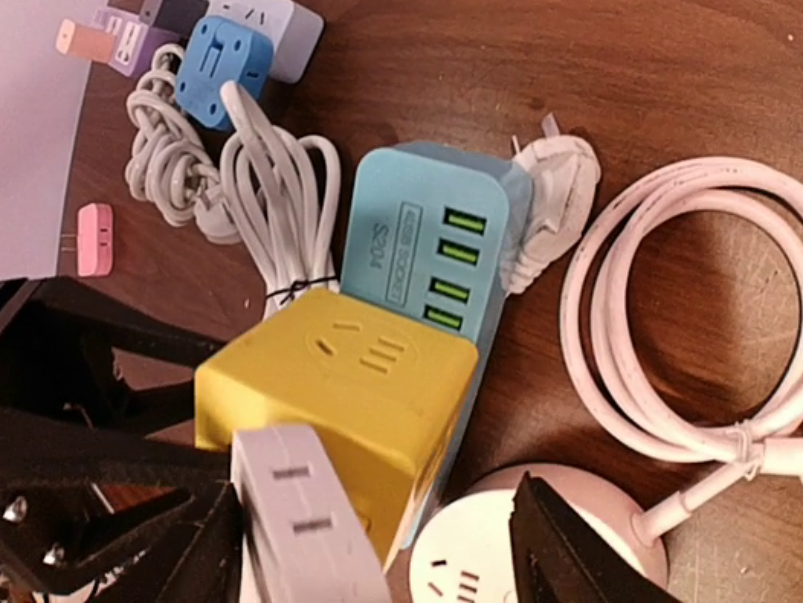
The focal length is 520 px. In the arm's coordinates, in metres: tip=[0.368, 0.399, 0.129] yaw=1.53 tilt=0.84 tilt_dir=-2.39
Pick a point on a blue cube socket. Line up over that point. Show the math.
Blue cube socket: at (225, 52)
Spot straight below the gripper: (377, 510)
Offset right in the picture ~ -0.147 m
Offset up in the picture ~ 0.172 m
Picture right, in the arm's axes = (cos(yaw), sin(yaw)) = (cos(1.53), sin(1.53)) = (0.041, 0.999)
Picture up, in the arm's axes = (-sin(yaw), cos(yaw)) = (-0.999, 0.041)
Move = offset right * picture right + offset up * picture up = -0.147 * (0.041, 0.999) + 0.172 * (-0.999, 0.041) = (-0.178, -0.140) m
New position = tip + move = (0.368, 0.399) + (-0.178, -0.140) = (0.190, 0.259) m
Length of the move = sqrt((-0.178)**2 + (-0.140)**2) = 0.226 m
Lined up before the move (within 0.02 m)? 0.226 >= 0.02, so no
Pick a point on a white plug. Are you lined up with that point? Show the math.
White plug: at (561, 161)
Spot straight below the gripper: (377, 510)
Offset right in the picture ~ 0.009 m
Offset up in the picture ~ 0.086 m
Picture right, in the arm's axes = (cos(yaw), sin(yaw)) = (cos(1.53), sin(1.53)) = (0.041, 0.999)
Picture up, in the arm's axes = (-sin(yaw), cos(yaw)) = (-0.999, 0.041)
Move = offset right * picture right + offset up * picture up = 0.009 * (0.041, 0.999) + 0.086 * (-0.999, 0.041) = (-0.086, 0.013) m
New position = tip + move = (0.368, 0.399) + (-0.086, 0.013) = (0.282, 0.412) m
Length of the move = sqrt((-0.086)**2 + 0.013**2) = 0.087 m
Lined up (within 0.02 m)? 0.087 >= 0.02, so no
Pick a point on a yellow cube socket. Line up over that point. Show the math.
Yellow cube socket: at (339, 365)
Spot straight below the gripper: (377, 510)
Offset right in the picture ~ -0.029 m
Offset up in the picture ~ 0.026 m
Picture right, in the arm's axes = (cos(yaw), sin(yaw)) = (cos(1.53), sin(1.53)) = (0.041, 0.999)
Picture up, in the arm's axes = (-sin(yaw), cos(yaw)) = (-0.999, 0.041)
Move = offset right * picture right + offset up * picture up = -0.029 * (0.041, 0.999) + 0.026 * (-0.999, 0.041) = (-0.027, -0.028) m
New position = tip + move = (0.368, 0.399) + (-0.027, -0.028) = (0.341, 0.371) m
Length of the move = sqrt((-0.027)**2 + (-0.028)**2) = 0.039 m
Lined up before the move (within 0.02 m)? 0.039 >= 0.02, so no
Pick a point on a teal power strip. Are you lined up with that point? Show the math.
Teal power strip: at (438, 220)
Spot straight below the gripper: (377, 510)
Offset right in the picture ~ -0.018 m (measured in the arm's xy plane; from this camera angle, the point appears right of the landing spot)
Offset up in the picture ~ 0.065 m
Picture right, in the arm's axes = (cos(yaw), sin(yaw)) = (cos(1.53), sin(1.53)) = (0.041, 0.999)
Picture up, in the arm's axes = (-sin(yaw), cos(yaw)) = (-0.999, 0.041)
Move = offset right * picture right + offset up * picture up = -0.018 * (0.041, 0.999) + 0.065 * (-0.999, 0.041) = (-0.066, -0.015) m
New position = tip + move = (0.368, 0.399) + (-0.066, -0.015) = (0.302, 0.384) m
Length of the move = sqrt((-0.066)**2 + (-0.015)**2) = 0.068 m
Lined up (within 0.02 m)? 0.068 >= 0.02, so no
